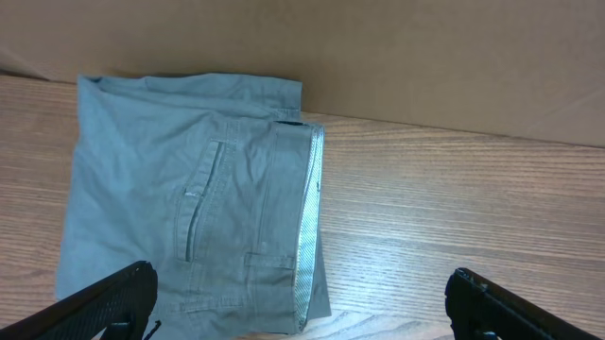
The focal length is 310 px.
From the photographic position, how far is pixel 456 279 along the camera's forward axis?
91mm

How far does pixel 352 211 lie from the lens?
398 millimetres

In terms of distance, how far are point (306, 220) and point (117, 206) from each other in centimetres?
19.3

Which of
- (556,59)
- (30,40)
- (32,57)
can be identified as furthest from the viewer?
(32,57)

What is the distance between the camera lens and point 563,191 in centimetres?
41.5

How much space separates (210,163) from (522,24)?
0.308 meters

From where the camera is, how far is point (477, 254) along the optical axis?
0.385m

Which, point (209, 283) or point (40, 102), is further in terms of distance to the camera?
point (40, 102)

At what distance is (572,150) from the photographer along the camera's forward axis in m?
0.433

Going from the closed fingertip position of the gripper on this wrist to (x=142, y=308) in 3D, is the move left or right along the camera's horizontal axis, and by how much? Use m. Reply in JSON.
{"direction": "left", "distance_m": 0.046}

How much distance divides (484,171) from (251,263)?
336 millimetres

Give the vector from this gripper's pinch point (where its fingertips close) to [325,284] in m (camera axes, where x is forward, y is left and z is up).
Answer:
(0.268, -0.027, -0.101)

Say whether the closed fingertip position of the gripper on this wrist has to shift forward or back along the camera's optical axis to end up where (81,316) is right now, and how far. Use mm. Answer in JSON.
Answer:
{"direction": "back", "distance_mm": 31}

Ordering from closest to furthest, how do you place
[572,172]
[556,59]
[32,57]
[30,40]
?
[556,59]
[30,40]
[32,57]
[572,172]

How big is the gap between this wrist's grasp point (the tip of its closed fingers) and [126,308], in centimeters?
4.8

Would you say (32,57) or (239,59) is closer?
(239,59)

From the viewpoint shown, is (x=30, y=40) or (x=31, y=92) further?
(x=31, y=92)

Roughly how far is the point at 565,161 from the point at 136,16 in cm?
56.3

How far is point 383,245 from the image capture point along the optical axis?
385 mm

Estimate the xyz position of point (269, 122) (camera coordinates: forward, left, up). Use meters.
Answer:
(0.331, 0.037, 0.053)

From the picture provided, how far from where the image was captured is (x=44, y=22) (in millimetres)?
311

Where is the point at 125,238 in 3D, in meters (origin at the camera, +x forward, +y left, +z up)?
(0.300, 0.176, -0.066)

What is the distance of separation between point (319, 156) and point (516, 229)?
28.4 centimetres

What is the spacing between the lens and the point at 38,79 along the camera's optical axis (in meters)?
0.447

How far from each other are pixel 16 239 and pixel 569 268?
688mm

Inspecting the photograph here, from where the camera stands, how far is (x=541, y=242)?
39.2cm

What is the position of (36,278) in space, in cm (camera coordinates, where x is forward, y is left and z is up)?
(36.0, 31.7, -12.7)
